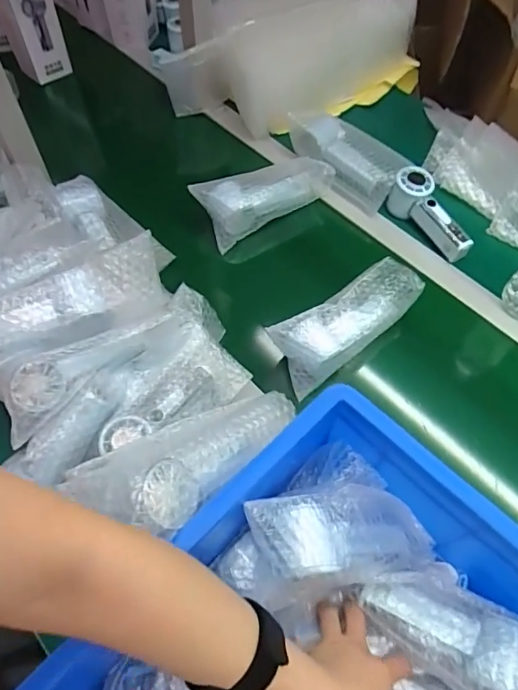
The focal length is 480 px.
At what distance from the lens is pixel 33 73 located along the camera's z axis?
0.923 meters

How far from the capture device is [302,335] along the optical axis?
56.6cm

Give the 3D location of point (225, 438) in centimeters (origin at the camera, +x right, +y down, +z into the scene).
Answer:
(-2.9, 8.2, 41.7)

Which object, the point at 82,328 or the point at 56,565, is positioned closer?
the point at 56,565

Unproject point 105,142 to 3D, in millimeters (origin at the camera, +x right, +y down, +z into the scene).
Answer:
(-402, -530, 1255)

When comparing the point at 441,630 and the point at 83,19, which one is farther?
the point at 83,19

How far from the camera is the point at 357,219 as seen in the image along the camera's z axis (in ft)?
2.557

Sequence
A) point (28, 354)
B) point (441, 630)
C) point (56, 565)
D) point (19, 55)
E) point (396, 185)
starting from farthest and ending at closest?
point (19, 55)
point (396, 185)
point (28, 354)
point (441, 630)
point (56, 565)

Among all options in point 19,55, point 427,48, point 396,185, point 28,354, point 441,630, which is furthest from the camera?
point 427,48

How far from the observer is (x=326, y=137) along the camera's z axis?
2.475 ft

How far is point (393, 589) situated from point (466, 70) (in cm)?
143.2

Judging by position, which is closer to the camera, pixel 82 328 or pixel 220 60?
pixel 82 328

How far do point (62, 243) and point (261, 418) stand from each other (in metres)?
0.332

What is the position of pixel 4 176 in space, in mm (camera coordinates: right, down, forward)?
(-368, -243, 693)

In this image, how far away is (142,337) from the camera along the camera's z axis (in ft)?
1.795

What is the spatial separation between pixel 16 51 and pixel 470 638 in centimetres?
113.4

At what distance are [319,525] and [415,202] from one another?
0.507 m

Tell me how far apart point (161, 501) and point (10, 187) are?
0.557m

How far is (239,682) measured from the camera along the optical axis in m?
0.289

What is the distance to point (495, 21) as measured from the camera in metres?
1.200

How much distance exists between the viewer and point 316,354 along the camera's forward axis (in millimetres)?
569

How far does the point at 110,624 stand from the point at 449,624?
309mm

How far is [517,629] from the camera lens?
39.7cm
